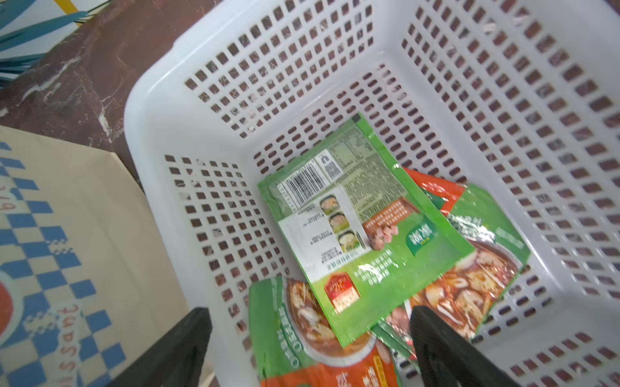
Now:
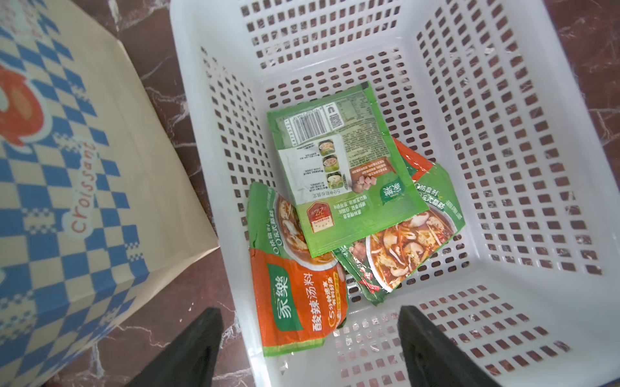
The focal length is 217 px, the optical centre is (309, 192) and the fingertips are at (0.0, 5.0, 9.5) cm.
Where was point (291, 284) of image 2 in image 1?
out of view
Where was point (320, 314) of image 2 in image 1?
out of view
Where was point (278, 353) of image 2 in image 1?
out of view
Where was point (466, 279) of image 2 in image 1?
[555, 326]
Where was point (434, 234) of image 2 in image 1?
[491, 275]
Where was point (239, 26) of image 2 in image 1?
[205, 113]
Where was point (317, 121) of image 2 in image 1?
[313, 177]
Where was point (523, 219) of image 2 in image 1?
[611, 228]
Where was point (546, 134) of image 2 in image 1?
[612, 113]
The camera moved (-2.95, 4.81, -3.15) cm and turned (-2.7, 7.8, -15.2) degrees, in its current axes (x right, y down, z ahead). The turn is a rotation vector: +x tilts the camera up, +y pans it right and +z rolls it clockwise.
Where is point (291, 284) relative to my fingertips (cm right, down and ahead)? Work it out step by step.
Match in image 1: out of view, so can't triangulate
Depth ≈ 17.8 cm
Right of the camera ≈ -1.5 cm
Down from the camera ≈ 7.1 cm
Offset = (right, down, depth) − fingertips = (-1.5, 7.1, 17.8) − (0.0, 5.0, 9.5) = (-1.5, 2.1, 8.3) cm
Between the fingers? no
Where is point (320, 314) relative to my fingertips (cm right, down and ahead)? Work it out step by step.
Match in image 1: out of view, so can't triangulate
Depth ≈ 18.0 cm
Right of the camera ≈ 0.9 cm
Down from the camera ≈ 9.5 cm
Offset = (right, down, depth) − fingertips = (0.9, 9.5, 18.0) − (0.0, 5.0, 9.5) = (0.9, 4.5, 8.5) cm
Between the fingers? no
